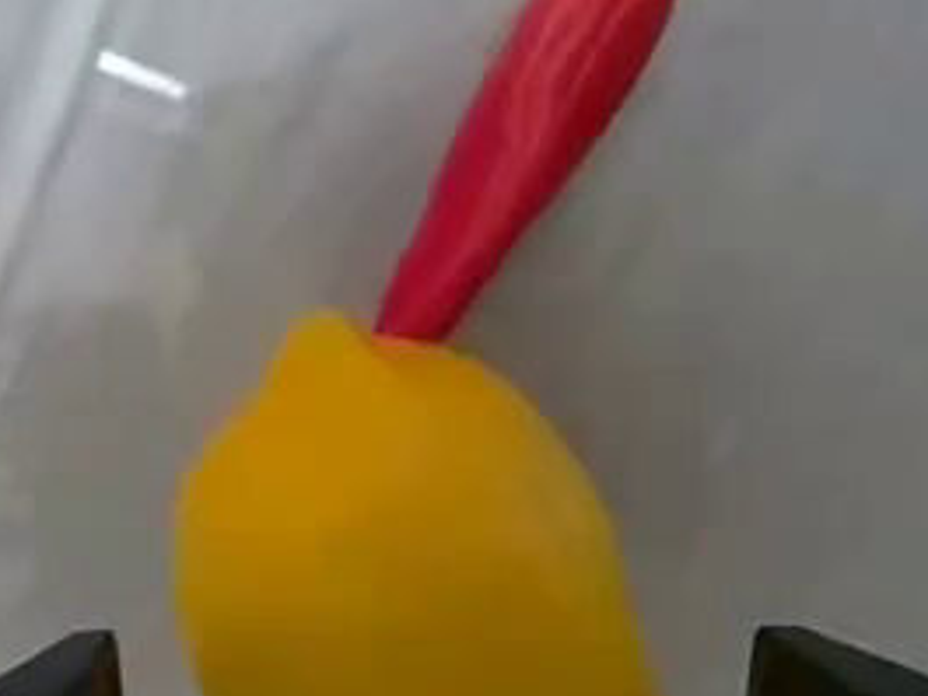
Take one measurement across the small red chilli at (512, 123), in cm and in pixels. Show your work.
Real size ≈ 1.4 cm
Edge pixels: (473, 99), (577, 164)
Size in the image = √((577 - 473)² + (164 - 99)²) = 123 px
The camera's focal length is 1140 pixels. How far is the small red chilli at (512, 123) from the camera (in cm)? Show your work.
Depth = focal length × real size / size in the image = 1140 × 1.4 / 123 = 13.0 cm
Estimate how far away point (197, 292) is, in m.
0.137
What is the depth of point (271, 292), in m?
0.138
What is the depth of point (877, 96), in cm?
13.5
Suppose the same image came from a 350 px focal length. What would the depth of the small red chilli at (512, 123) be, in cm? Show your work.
Depth = focal length × real size / size in the image = 350 × 1.4 / 123 = 4.0 cm
